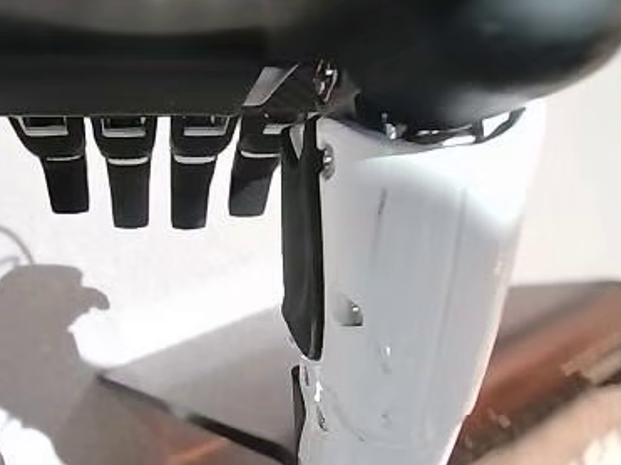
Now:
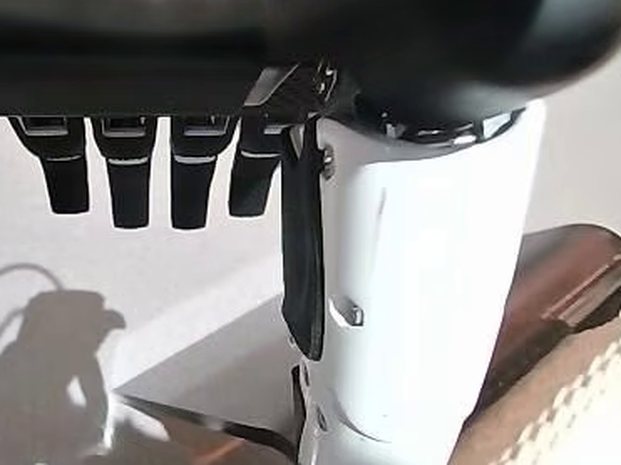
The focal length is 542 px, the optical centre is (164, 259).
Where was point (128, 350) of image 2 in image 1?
[118, 333]
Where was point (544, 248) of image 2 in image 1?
[570, 301]
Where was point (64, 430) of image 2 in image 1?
[42, 405]
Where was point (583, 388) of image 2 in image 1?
[617, 450]
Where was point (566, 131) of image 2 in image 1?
[583, 182]
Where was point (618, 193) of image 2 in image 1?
out of view
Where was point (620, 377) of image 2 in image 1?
out of view
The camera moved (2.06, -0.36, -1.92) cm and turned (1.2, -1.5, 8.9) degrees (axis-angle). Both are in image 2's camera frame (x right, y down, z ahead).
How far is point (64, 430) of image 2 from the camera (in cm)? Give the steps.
In image 1: (42, 405)
Lens distortion: small
Without the rotation = (42, 405) rotated by (-1.2, 1.5, -8.9) degrees = (81, 433)
Shift in x = 81 − 64 = 17 px
Pixels from centre = 81 − 164 = -83 px
Depth = (focal length × move right − pixels from centre × move ahead) ÷ shift = (542 × 2.06 − (-83) × (-1.92)) ÷ 17 = (1116.52 − 159.36) ÷ 17 = 957.16 ÷ 17 = 56.3 cm
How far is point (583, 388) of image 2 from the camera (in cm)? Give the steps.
In image 1: (617, 450)
Lens distortion: small
Without the rotation = (617, 450) rotated by (-1.2, 1.5, -8.9) degrees = (671, 392)
Shift in x = 671 − 583 = 88 px
Pixels from centre = 671 − 164 = 507 px
Depth = (focal length × move right − pixels from centre × move ahead) ÷ shift = (542 × 2.06 − 507 × (-1.92)) ÷ 88 = (1116.52 − (-973.44)) ÷ 88 = 2089.96 ÷ 88 = 23.7 cm
